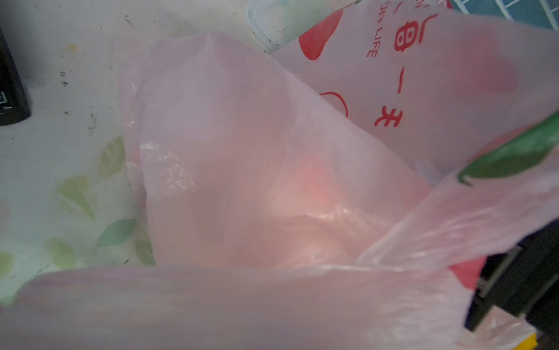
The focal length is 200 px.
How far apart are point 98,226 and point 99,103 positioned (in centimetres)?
8.7

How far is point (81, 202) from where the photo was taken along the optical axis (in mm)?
142

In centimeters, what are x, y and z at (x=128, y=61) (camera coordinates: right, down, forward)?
(-11.4, -9.4, 15.5)

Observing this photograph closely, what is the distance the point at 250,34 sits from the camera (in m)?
0.20

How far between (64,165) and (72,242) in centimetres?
5.2

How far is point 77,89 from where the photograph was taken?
14.3 cm

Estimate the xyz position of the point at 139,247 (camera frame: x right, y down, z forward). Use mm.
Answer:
(-106, 44, 156)

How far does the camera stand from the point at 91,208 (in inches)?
5.69

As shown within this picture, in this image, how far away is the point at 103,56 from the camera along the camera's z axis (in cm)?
15.1

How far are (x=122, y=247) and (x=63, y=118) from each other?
3.78 inches

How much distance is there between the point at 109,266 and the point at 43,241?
0.04 m

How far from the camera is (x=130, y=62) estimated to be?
155 mm

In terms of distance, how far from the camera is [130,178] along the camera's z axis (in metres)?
0.15

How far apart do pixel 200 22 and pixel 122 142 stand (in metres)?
0.12

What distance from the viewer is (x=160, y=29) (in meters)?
0.17

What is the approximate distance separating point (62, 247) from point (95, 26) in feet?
0.51

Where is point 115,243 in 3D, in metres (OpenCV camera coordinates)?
(-0.121, 0.039, 0.150)

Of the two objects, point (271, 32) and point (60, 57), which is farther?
point (271, 32)

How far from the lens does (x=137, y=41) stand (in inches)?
6.31

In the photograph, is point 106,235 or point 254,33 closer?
point 106,235
